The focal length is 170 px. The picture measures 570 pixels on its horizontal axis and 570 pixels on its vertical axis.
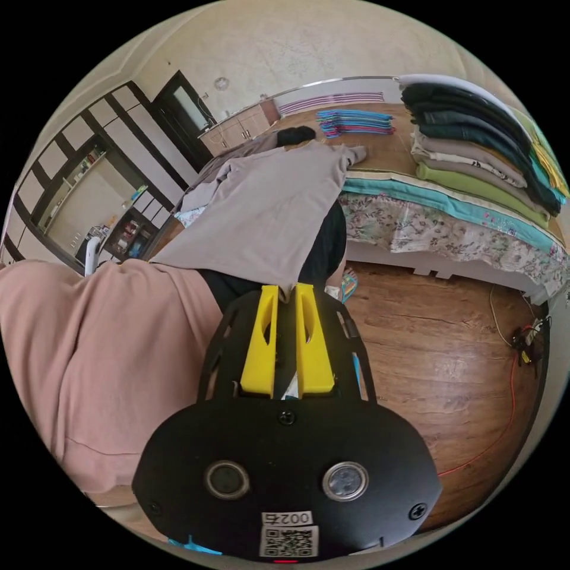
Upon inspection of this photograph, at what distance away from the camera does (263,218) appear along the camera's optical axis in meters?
0.348

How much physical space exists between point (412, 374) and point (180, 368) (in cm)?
100.3

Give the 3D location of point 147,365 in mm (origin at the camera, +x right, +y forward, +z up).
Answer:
(-151, 129, -83)

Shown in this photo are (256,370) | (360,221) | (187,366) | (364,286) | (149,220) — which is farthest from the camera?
(149,220)

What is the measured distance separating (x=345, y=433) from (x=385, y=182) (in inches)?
24.83

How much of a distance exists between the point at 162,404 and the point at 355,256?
3.377 feet

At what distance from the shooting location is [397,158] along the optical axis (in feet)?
1.455

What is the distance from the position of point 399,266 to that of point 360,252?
1.103 ft

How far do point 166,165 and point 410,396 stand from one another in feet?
16.370

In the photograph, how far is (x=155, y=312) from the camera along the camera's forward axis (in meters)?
0.168

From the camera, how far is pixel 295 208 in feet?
1.150

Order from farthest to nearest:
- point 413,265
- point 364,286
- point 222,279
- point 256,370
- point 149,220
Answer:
point 149,220 → point 364,286 → point 413,265 → point 222,279 → point 256,370

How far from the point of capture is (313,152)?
58.6 cm

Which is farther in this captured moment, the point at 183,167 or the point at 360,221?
the point at 183,167

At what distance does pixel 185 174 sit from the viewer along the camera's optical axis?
2.937 m

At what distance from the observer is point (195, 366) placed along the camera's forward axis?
16.7 centimetres

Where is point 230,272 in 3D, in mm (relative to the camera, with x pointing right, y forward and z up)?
(-89, 248, 25)

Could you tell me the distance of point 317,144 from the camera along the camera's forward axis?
1.948 ft

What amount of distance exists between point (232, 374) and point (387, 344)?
96.5 centimetres

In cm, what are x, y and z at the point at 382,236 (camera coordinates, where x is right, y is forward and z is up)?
(42.0, 64.1, 22.6)

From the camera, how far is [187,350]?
16.9 cm

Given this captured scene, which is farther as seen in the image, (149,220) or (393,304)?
(149,220)

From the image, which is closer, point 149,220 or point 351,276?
point 351,276
